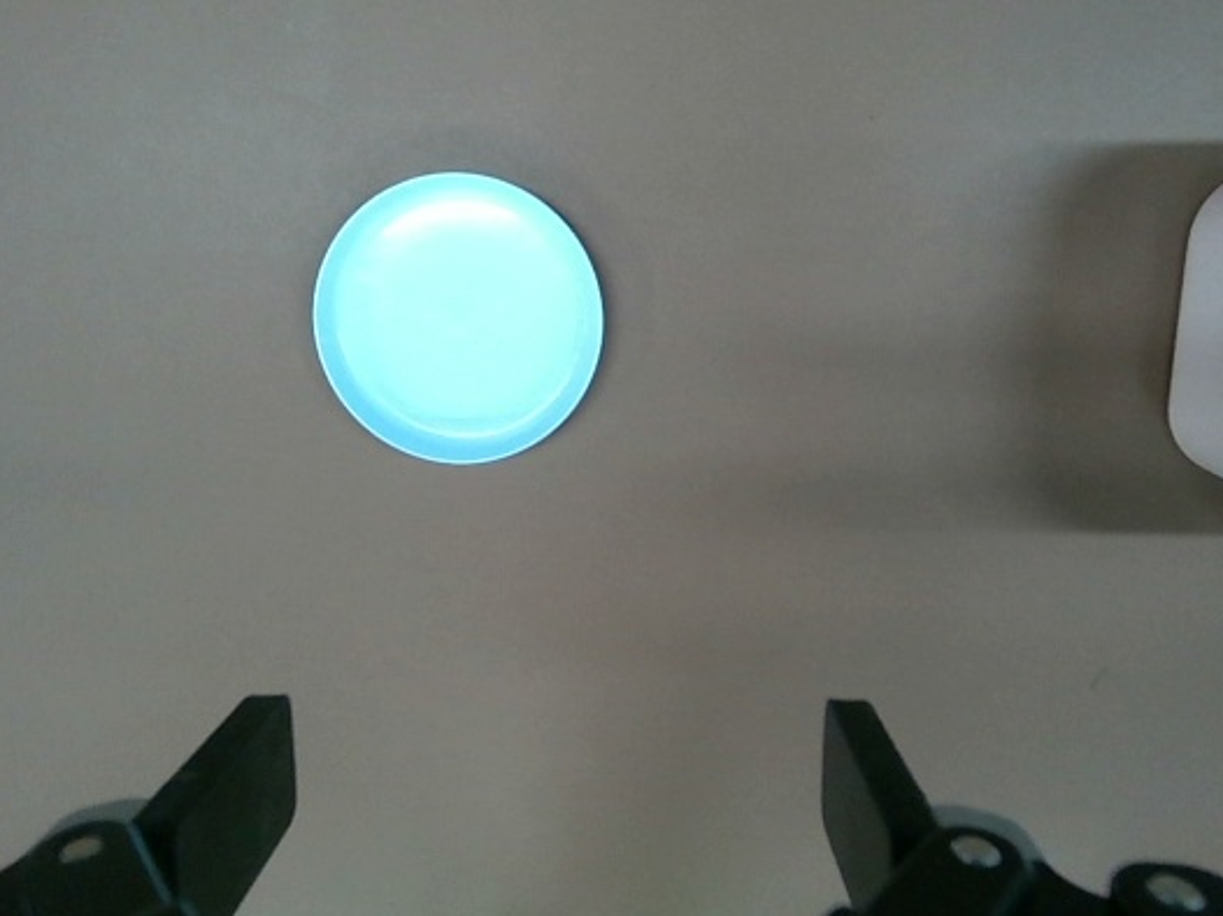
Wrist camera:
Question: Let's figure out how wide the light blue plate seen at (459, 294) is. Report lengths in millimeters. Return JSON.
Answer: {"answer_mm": 186}

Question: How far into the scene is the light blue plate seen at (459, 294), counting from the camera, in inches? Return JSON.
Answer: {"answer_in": 23}

